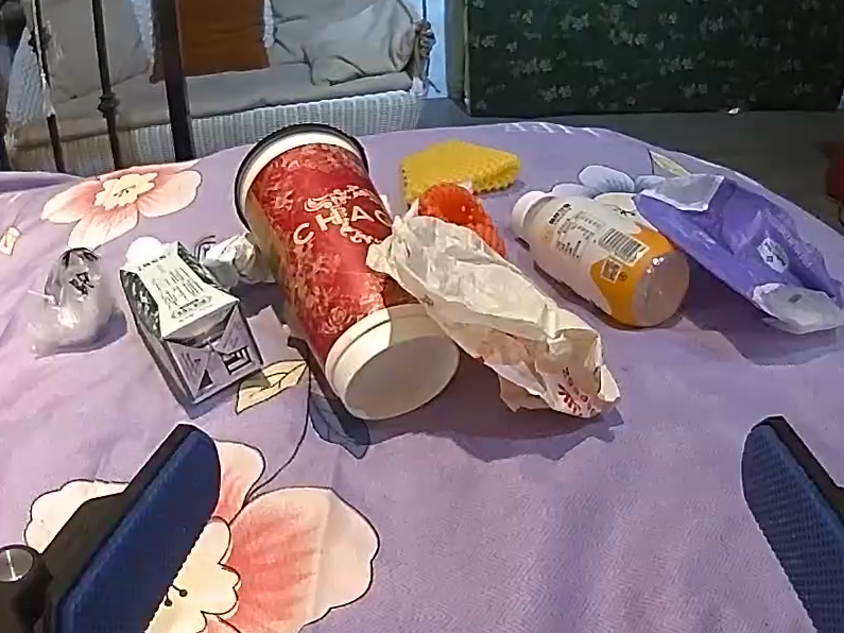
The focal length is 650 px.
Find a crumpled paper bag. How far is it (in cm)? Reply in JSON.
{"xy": [498, 312], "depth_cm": 27.4}
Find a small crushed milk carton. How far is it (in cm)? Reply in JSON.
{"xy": [190, 323], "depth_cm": 30.3}
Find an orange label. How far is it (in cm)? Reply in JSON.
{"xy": [608, 268], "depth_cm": 39.8}
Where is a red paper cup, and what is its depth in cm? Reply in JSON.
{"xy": [339, 264], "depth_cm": 31.8}
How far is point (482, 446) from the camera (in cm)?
28.8
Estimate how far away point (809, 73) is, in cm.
271.1
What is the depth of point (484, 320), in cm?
27.1
